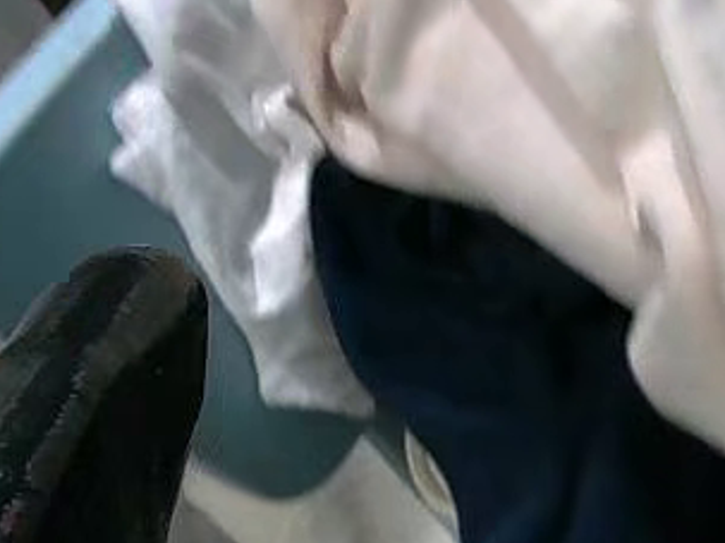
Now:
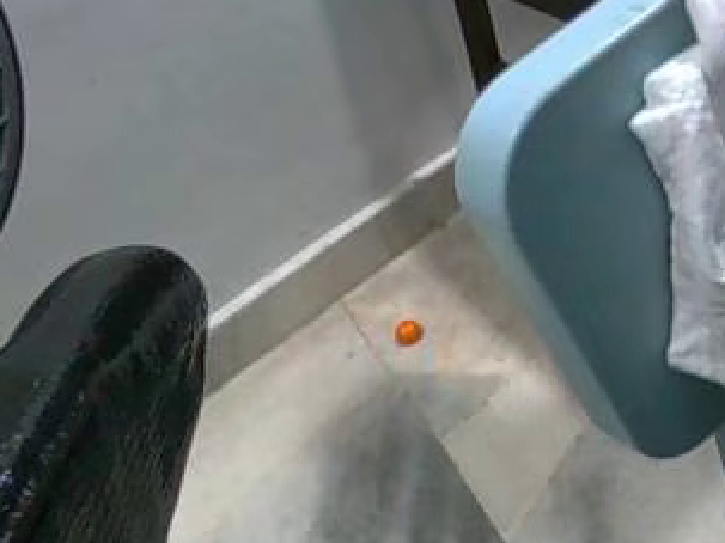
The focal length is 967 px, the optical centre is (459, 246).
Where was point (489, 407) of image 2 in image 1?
hidden
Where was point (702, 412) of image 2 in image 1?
[329, 438]
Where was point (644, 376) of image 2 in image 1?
[238, 427]
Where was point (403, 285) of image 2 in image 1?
hidden
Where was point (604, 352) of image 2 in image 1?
hidden
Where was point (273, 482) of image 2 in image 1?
out of view
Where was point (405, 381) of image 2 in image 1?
hidden
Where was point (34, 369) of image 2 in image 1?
on the gripper
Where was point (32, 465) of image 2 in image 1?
on the gripper
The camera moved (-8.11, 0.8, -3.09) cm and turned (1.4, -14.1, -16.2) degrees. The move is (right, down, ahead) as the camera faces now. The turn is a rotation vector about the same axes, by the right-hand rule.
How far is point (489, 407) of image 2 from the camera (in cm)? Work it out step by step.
In image 1: hidden, so can't triangulate
Depth by eye ≈ 109.0 cm
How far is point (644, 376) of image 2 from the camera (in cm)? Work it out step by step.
In image 1: (238, 427)
Lens distortion: small
Corrected for the turn = (238, 427) rotated by (-1.4, 14.1, 16.2) degrees = (433, 411)
Parallax in x = 433 − 644 = -211 px
Pixels from centre = 433 − 459 = -26 px
Depth = (focal length × move right − pixels from centre × move ahead) ÷ parallax = (967 × (-8.11) − (-26) × (-3.09)) ÷ (-211) = (-7842.37 − 80.34) ÷ (-211) = -7922.71 ÷ (-211) = 37.5 cm
